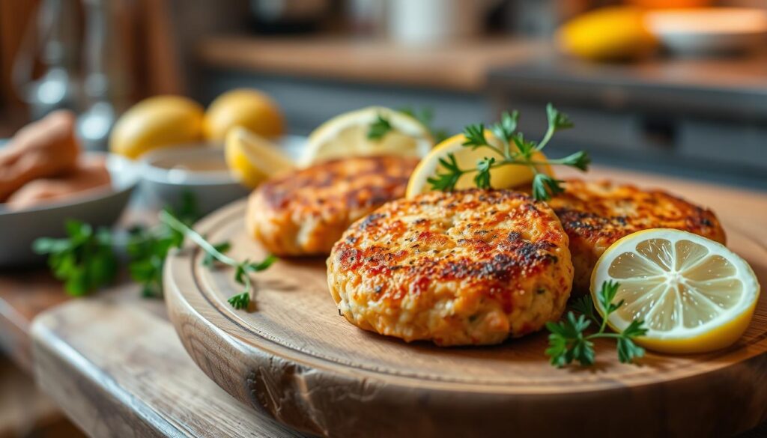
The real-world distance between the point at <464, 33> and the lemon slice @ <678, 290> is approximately 0.784 metres.
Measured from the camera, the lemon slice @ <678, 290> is 0.403 metres away.
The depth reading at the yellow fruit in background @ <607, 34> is 0.913 metres.
